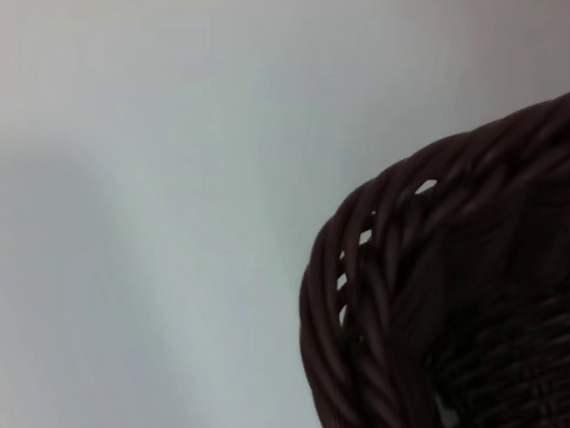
(1) camera to point (x=251, y=11) distance pls
[A] 397 millimetres [B] 264 millimetres
Solution: B
(2) camera to point (x=354, y=250) distance pls
[A] 158 millimetres [B] 50 millimetres [C] 89 millimetres [D] 28 millimetres
Solution: A
(3) camera to point (x=536, y=22) distance pls
[A] 402 millimetres [B] 634 millimetres [C] 256 millimetres [D] 998 millimetres
Solution: C
(4) camera to point (x=223, y=409) distance pls
[A] 154 millimetres [B] 244 millimetres
Solution: B
(5) camera to point (x=13, y=12) distance pls
[A] 270 millimetres [B] 501 millimetres
Solution: A
(6) camera to point (x=356, y=257) distance pls
[A] 158 millimetres [B] 93 millimetres
Solution: A
